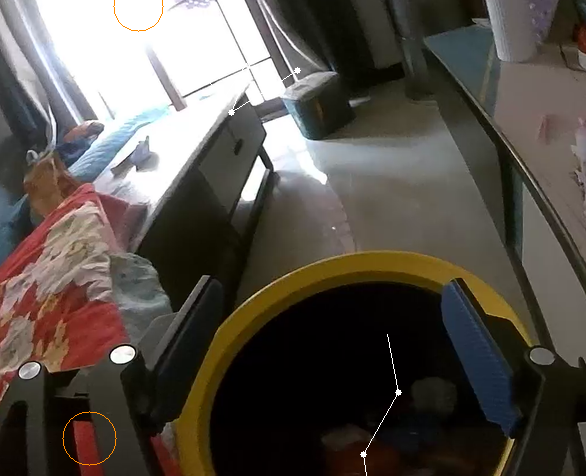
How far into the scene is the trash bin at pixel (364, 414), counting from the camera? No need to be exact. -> 0.4 meters.
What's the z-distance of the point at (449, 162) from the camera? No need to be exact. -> 1.1 meters.
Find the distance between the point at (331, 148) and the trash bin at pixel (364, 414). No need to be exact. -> 1.3 meters.
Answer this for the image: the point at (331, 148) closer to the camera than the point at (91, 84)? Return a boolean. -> True
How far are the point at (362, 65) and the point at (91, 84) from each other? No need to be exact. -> 2.1 meters.
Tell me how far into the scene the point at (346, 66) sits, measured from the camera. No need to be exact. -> 1.7 meters.
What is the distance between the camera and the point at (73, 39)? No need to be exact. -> 2.0 meters.
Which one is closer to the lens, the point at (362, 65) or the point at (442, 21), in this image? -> The point at (442, 21).
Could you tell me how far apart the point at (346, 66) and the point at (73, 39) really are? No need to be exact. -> 2.1 meters.
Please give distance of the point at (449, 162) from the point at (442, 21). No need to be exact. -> 0.7 meters.
